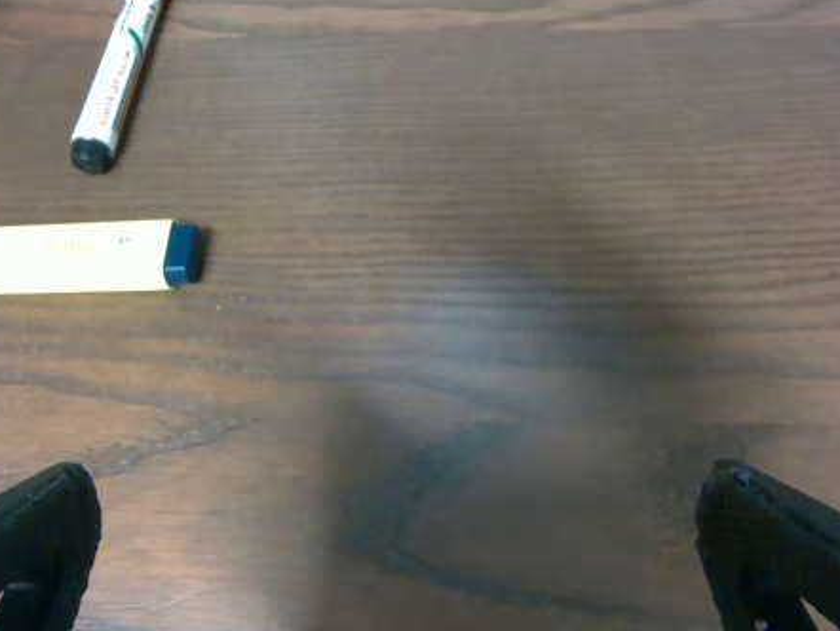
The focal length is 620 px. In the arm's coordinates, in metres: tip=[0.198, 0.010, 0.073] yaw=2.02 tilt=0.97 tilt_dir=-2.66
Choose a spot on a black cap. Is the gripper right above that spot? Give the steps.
Black cap: at (88, 149)
Spot straight below the gripper: (410, 576)
Offset right in the picture ≈ -0.123 m
Offset up in the picture ≈ 0.149 m
Picture right, in the arm's axes = (cos(yaw), sin(yaw)) = (cos(2.02), sin(2.02)) = (-0.434, 0.901)
Picture up, in the arm's axes = (-sin(yaw), cos(yaw)) = (-0.901, -0.434)
Move = offset right * picture right + offset up * picture up = -0.123 * (-0.434, 0.901) + 0.149 * (-0.901, -0.434) = (-0.081, -0.175) m
New position = tip + move = (0.198, 0.010) + (-0.081, -0.175) = (0.117, -0.165) m
Length of the move = sqrt((-0.081)^2 + (-0.175)^2) = 0.193 m
Lined up (within 0.02 m)? 0.193 >= 0.02, so no
